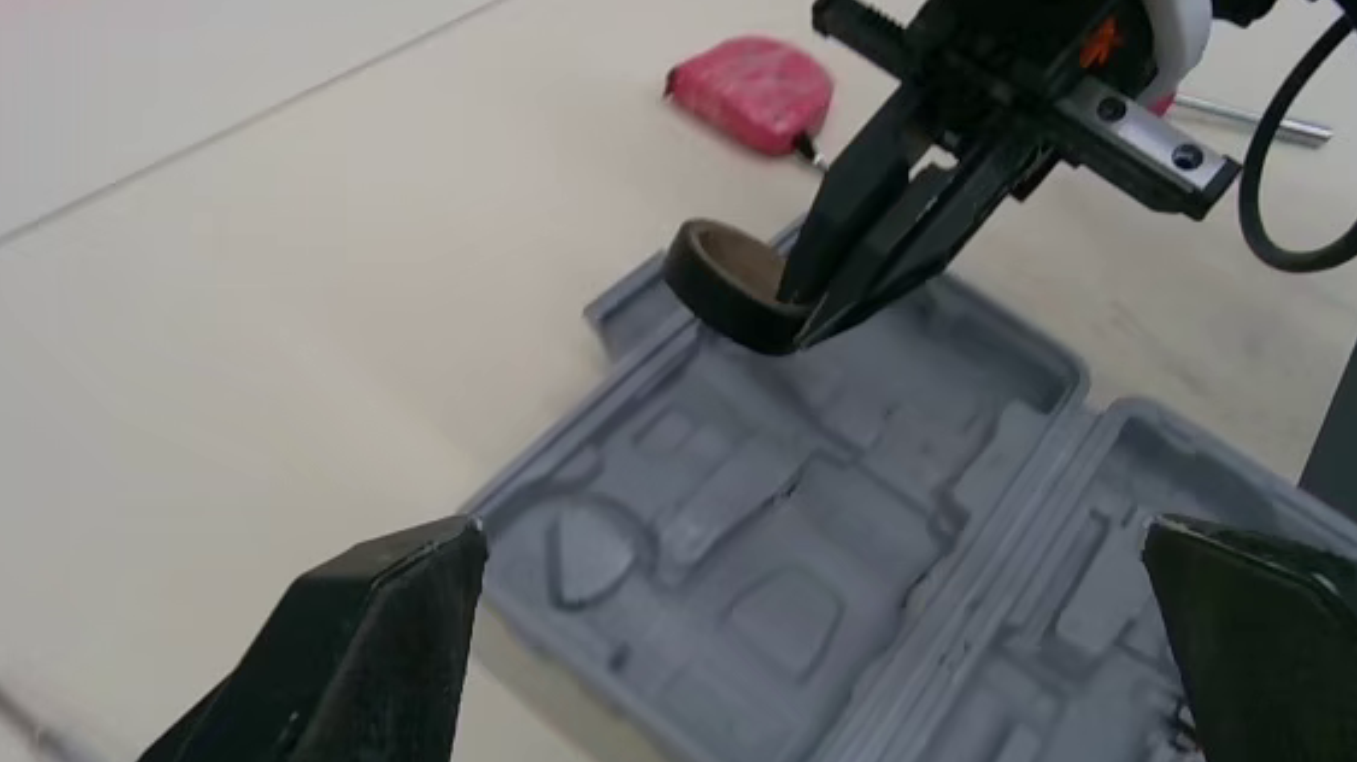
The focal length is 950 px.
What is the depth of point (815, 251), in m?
0.223
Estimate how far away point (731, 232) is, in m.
0.253
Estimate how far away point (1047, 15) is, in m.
0.213
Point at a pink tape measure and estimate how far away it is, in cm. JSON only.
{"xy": [753, 83], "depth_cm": 40.3}
